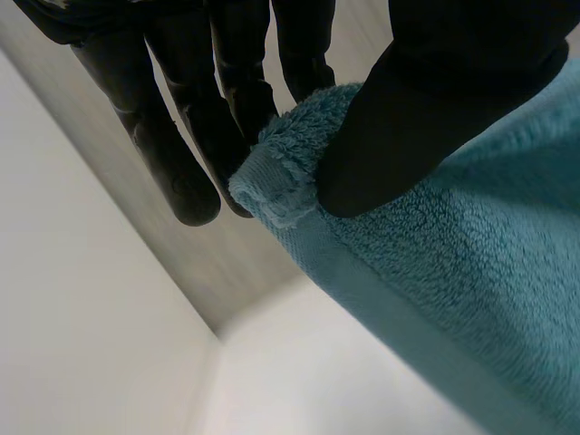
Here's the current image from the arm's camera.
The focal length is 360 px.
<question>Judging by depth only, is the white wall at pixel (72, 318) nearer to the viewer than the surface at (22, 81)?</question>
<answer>yes</answer>
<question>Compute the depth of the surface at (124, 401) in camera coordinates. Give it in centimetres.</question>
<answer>41.5cm.</answer>
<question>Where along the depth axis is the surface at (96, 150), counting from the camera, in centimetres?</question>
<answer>I'd say 65.4cm.</answer>
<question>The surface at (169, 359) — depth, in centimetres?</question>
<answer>53.6cm.</answer>
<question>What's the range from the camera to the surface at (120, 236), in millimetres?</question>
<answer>It's roughly 623mm from the lens.</answer>
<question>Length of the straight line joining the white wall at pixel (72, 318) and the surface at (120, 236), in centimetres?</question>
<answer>My estimate is 22.3cm.</answer>
